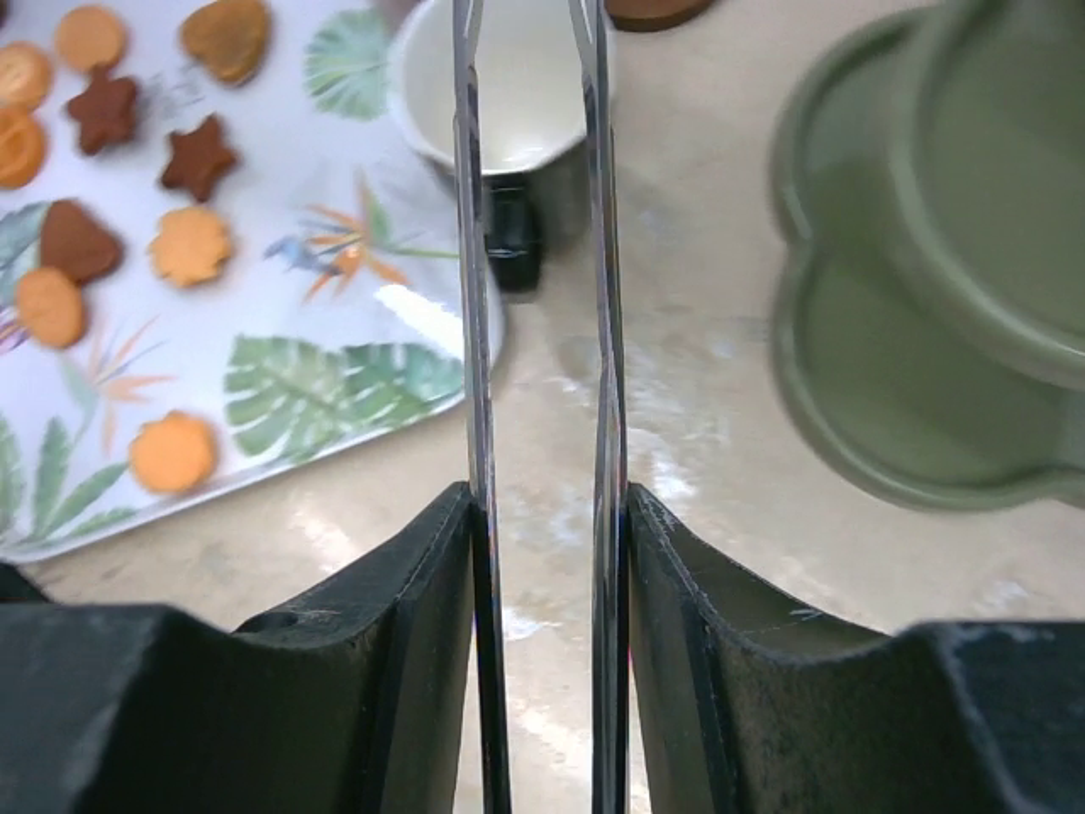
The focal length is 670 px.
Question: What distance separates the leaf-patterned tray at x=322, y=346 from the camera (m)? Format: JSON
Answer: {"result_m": 0.350}

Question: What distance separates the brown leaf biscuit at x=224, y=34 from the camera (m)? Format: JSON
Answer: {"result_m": 0.364}

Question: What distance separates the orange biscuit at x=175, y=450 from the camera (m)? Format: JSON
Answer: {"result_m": 0.336}

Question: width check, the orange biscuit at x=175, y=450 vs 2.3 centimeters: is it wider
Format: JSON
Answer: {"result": true}

